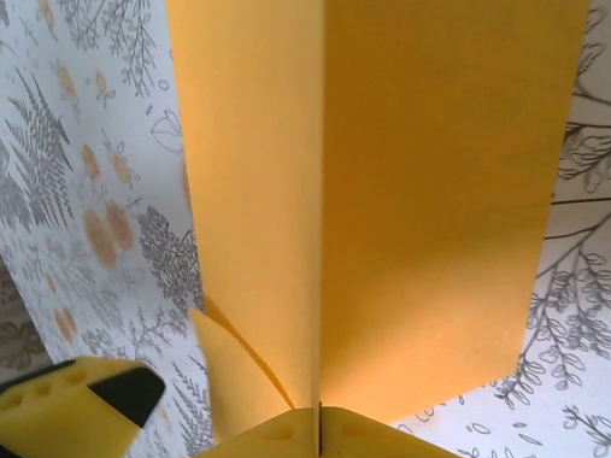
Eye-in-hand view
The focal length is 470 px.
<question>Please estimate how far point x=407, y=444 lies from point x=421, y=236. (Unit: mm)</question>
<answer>37</answer>
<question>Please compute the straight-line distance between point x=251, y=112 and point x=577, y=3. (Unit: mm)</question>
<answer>61</answer>
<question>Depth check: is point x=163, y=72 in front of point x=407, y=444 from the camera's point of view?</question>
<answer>No</answer>
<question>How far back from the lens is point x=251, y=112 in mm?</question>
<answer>96</answer>
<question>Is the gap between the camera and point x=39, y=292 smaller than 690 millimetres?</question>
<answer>Yes</answer>
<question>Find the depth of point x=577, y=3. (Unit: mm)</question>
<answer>80</answer>
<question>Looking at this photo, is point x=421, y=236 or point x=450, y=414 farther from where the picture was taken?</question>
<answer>point x=450, y=414</answer>
